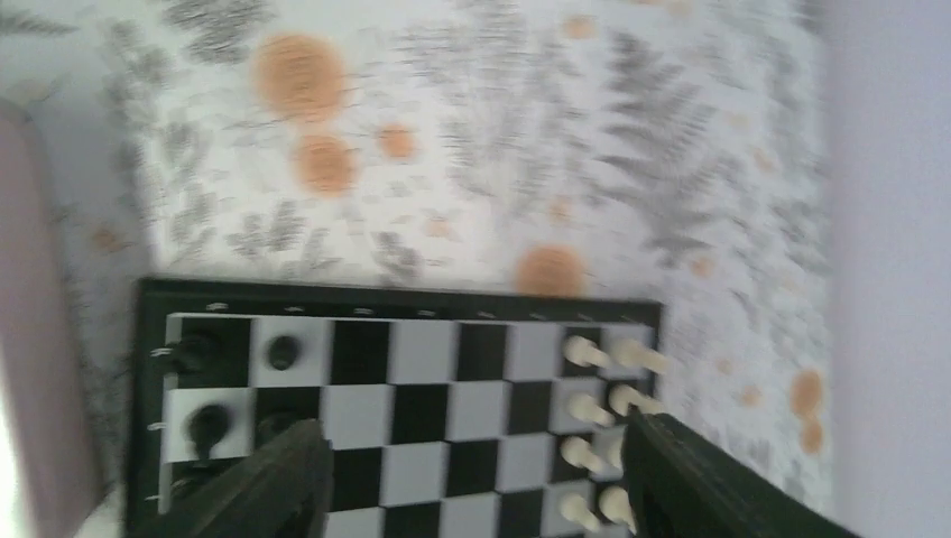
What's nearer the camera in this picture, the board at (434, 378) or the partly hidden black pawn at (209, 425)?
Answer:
The partly hidden black pawn.
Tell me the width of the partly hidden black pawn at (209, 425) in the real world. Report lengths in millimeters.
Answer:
15 millimeters.
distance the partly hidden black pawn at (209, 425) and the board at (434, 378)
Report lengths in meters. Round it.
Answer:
0.10 meters.
